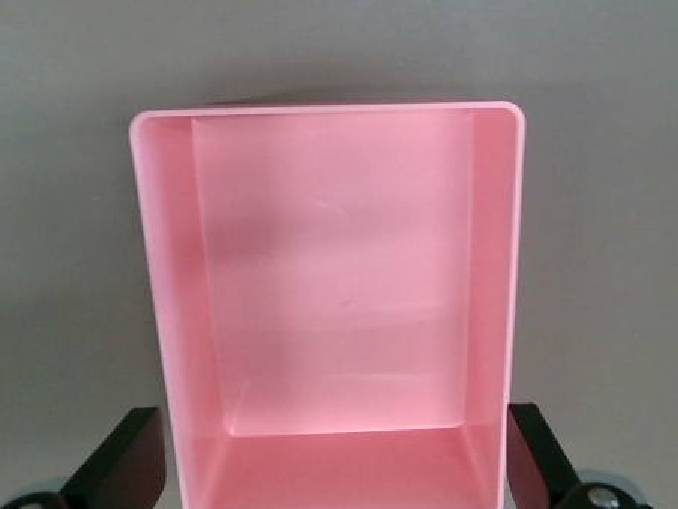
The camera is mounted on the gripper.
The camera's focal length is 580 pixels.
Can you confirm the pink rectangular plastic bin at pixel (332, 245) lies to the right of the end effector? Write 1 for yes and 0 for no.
0
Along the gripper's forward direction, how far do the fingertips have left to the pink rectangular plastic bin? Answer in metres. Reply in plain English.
Depth-wise, along the approach, the pink rectangular plastic bin lies in front of the fingers by 0.316 meters.
